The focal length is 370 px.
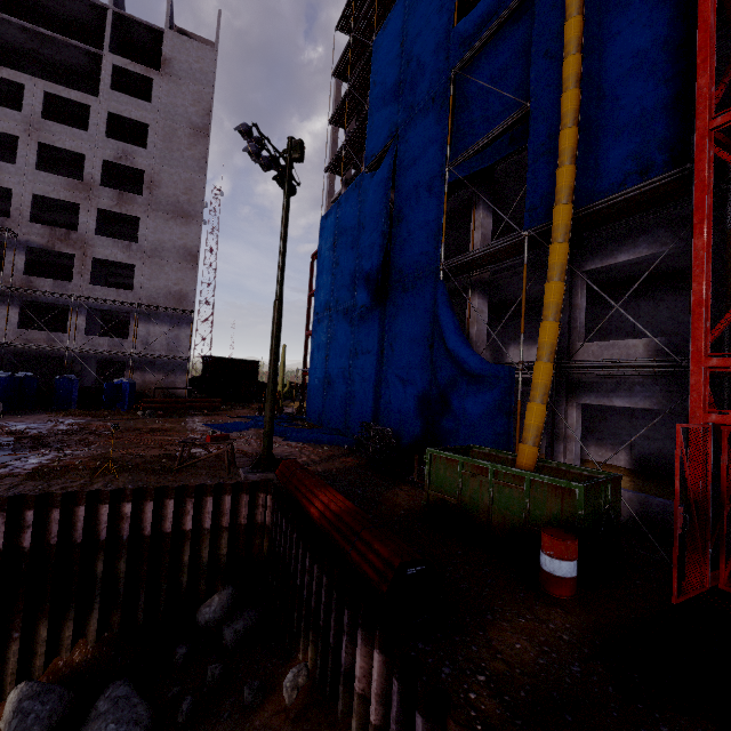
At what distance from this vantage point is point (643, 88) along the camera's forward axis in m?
8.19

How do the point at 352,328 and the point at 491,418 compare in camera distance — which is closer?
the point at 491,418

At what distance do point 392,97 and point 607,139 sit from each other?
47.2ft

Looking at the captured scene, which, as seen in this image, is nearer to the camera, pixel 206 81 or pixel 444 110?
pixel 444 110

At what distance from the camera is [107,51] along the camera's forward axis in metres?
29.7

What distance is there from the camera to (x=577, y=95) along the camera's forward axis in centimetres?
920

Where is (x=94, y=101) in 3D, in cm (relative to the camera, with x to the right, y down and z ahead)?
(-2159, -2105, 2909)

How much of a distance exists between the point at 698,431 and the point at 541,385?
298cm

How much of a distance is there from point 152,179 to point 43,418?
69.4 ft

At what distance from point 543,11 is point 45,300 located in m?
34.3

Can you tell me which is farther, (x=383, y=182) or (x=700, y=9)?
(x=383, y=182)

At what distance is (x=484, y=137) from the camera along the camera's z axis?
12.8 meters

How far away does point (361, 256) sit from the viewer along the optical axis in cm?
2059

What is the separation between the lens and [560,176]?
918cm

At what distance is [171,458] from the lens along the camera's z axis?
13.2 m

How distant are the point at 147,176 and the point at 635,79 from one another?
34.4 meters

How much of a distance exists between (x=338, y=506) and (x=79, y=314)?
3112cm

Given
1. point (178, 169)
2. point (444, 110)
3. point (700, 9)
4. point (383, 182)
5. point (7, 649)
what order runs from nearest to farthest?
1. point (700, 9)
2. point (7, 649)
3. point (444, 110)
4. point (383, 182)
5. point (178, 169)

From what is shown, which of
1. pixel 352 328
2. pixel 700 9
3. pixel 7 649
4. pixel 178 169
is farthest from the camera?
pixel 178 169

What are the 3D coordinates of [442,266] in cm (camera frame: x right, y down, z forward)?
(303, -388, 1436)

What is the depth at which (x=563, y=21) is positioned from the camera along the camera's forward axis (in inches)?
402

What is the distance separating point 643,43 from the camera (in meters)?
8.26

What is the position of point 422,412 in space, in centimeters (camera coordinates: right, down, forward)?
(228, 191, 1471)
